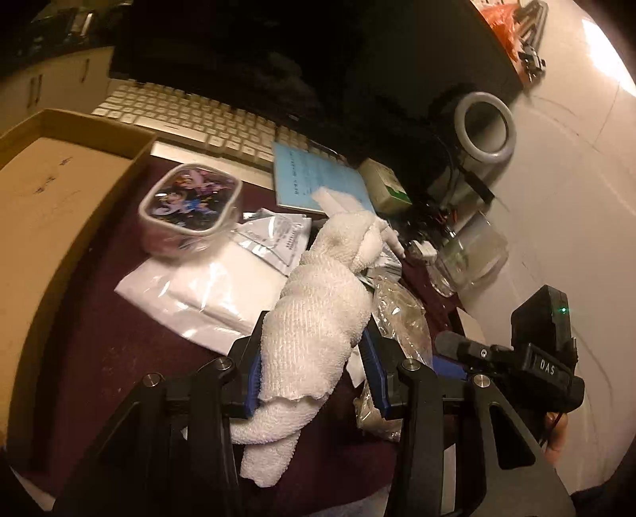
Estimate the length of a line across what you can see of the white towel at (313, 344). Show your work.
Physical span ~ 3.5 cm
Opposite edges: (263, 325), (348, 358)
Span in the image = sqrt((348 - 263)**2 + (358 - 325)**2) = 91 px
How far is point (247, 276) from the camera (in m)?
0.172
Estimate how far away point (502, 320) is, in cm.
34.3
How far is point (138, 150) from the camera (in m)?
0.195
